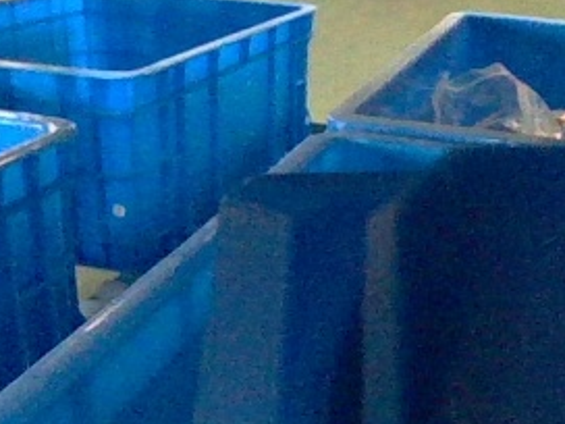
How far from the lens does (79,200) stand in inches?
26.22

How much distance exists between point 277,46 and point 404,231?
32.55 inches

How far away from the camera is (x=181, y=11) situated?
1021 millimetres

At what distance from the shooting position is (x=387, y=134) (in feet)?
1.650

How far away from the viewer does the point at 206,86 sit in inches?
28.87

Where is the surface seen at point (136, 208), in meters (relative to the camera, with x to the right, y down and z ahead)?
(-0.108, -0.002, 0.662)

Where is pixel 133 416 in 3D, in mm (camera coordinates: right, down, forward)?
(-51, 71, 301)

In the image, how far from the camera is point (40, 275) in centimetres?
49.5

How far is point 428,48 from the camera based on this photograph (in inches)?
29.31

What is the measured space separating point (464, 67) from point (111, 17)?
0.436 metres

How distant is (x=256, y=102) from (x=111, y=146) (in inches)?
9.08

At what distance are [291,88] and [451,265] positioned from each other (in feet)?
2.865

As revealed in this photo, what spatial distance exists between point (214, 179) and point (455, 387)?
71.5 cm

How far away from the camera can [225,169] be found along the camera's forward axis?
791 mm

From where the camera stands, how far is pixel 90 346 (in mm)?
276

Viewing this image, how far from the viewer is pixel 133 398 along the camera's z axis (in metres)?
0.299

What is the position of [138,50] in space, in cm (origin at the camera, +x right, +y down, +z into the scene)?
(-16.8, -19.3, 105.4)

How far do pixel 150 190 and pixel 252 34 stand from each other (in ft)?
0.735
